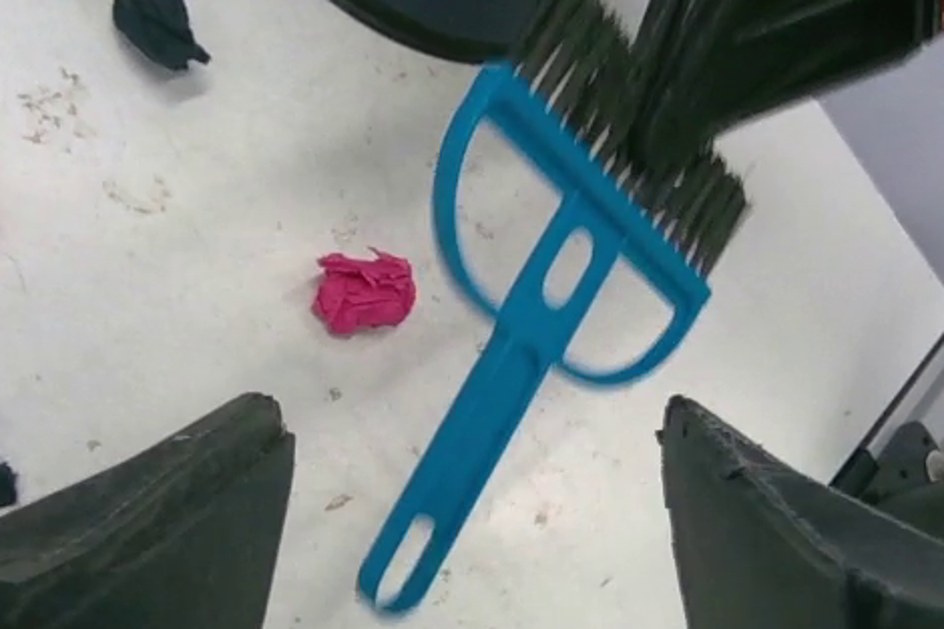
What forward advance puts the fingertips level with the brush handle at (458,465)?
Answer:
0.026 meters
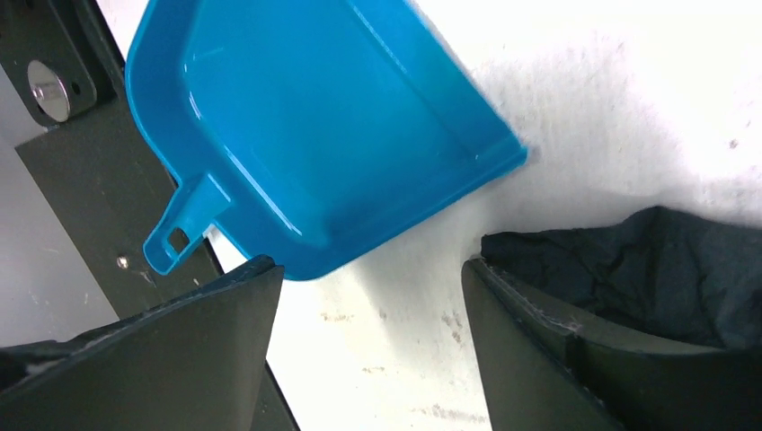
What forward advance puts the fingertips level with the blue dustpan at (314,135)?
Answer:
0.040 meters
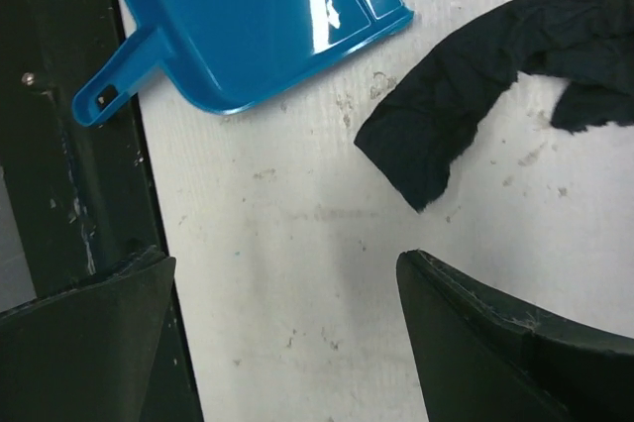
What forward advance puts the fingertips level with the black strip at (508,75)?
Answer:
0.063 meters
